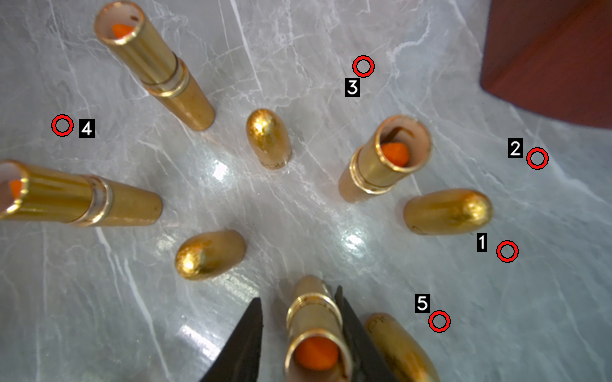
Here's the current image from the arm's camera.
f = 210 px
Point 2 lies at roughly 4.7 inches from the camera.
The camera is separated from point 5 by 4.2 inches.
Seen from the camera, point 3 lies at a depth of 5.2 inches.
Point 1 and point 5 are 2.0 inches apart.
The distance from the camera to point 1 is 4.4 inches.
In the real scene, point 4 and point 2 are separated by 10.9 inches, point to point.
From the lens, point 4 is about 5.1 inches away.
